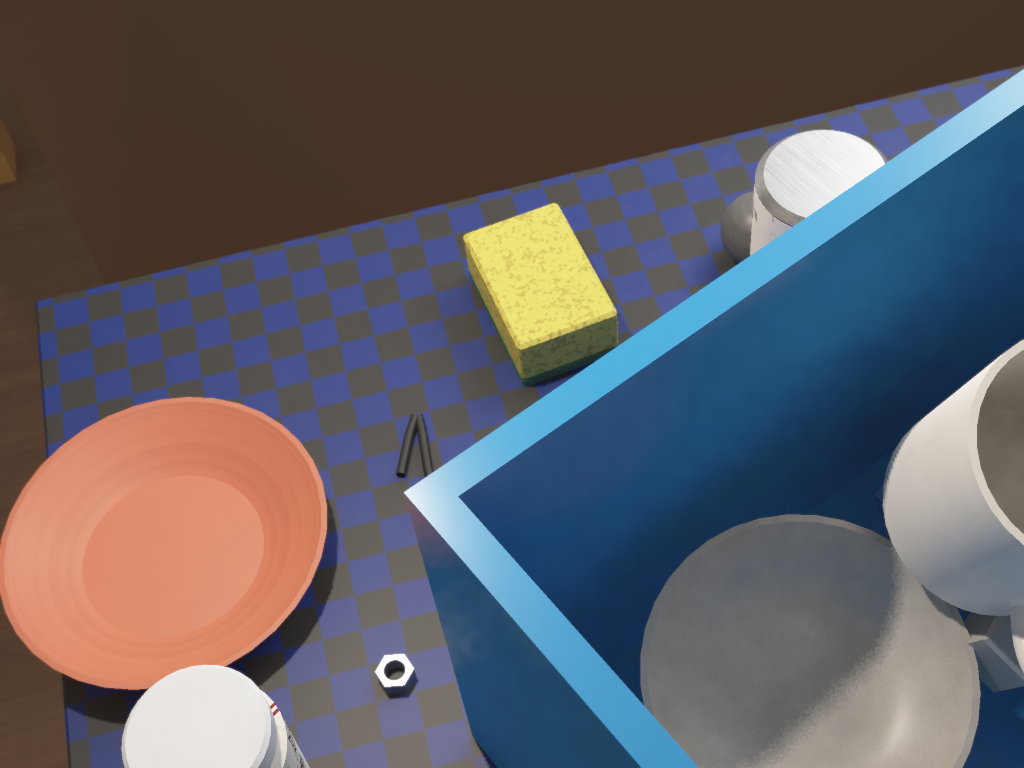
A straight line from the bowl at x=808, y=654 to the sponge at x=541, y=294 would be 25.8 cm long.
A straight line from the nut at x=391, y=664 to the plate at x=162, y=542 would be 14.1 cm long.
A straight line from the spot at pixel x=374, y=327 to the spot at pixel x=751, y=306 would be 32.5 cm long.
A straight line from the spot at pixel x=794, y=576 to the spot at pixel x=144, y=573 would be 32.9 cm long.
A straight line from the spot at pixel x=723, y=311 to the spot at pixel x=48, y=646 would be 37.7 cm long.
